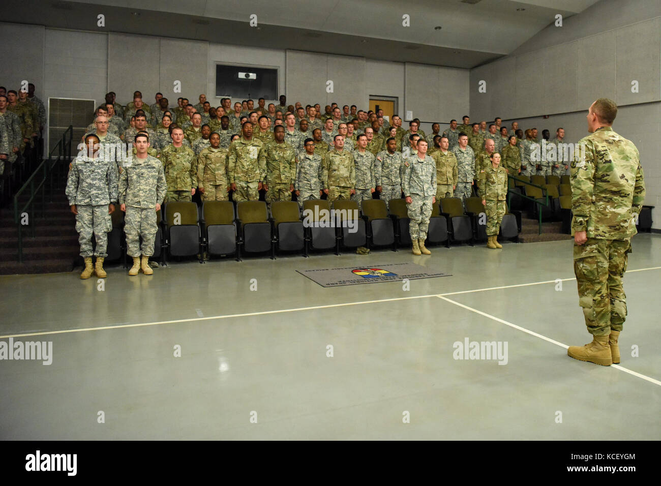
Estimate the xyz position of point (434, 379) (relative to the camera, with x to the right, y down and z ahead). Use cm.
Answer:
(59, 77, 281)

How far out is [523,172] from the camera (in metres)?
12.3

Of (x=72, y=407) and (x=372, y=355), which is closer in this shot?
(x=72, y=407)

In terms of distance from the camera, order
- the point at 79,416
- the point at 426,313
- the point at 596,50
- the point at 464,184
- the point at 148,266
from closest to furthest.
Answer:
the point at 79,416 < the point at 426,313 < the point at 148,266 < the point at 464,184 < the point at 596,50

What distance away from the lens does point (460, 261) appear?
23.4ft

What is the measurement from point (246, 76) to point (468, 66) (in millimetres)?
7504

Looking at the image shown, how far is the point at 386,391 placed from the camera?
2.64 meters

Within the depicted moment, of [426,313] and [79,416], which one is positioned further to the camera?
[426,313]

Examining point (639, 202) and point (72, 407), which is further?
point (639, 202)

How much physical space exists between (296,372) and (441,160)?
271 inches

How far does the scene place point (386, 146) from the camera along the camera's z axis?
9.43 m

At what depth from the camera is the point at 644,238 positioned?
1012 cm

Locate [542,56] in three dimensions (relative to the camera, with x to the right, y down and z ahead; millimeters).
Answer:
(5934, -5209, 13852)

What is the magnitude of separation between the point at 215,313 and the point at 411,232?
436 cm

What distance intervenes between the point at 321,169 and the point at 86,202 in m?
3.67

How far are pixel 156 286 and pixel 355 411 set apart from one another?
12.0 feet

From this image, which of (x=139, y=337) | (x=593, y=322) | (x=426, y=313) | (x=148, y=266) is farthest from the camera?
(x=148, y=266)

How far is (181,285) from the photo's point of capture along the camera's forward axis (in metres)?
5.48

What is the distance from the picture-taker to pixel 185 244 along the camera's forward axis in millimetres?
6789

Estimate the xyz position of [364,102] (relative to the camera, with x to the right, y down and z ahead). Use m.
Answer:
(1.06, -4.33, 15.27)

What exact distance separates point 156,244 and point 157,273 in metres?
0.67

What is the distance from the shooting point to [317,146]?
8.66 meters

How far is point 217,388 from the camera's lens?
2.69 meters
